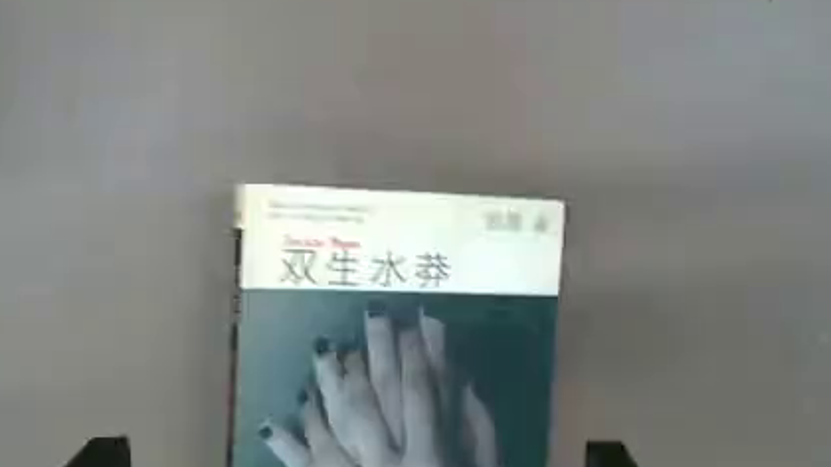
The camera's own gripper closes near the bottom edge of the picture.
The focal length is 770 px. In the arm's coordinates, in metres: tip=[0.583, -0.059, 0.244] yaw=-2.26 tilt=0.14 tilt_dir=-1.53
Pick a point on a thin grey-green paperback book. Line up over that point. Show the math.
Thin grey-green paperback book: pixel (394, 406)
Where the gripper would land: (347, 291)
Error right in the image ≈ 0.023 m
Error up in the image ≈ -0.059 m
Image right, in the arm's axes = (cos(yaw), sin(yaw)) = (cos(-2.26), sin(-2.26)) = (-0.636, -0.772)
Image up, in the arm's axes = (-sin(yaw), cos(yaw)) = (0.772, -0.636)
Move = error right × image right + error up × image up = 0.023 × (-0.636, -0.772) + (-0.059) × (0.772, -0.636) = (-0.060, 0.020) m
New position = tip + move = (0.583, -0.059) + (-0.060, 0.020) = (0.523, -0.039) m
Distance to move = √((-0.060)² + 0.020²) = 0.063 m
Lined up before the move (within 0.02 m)? 0.063 ≥ 0.02, so no
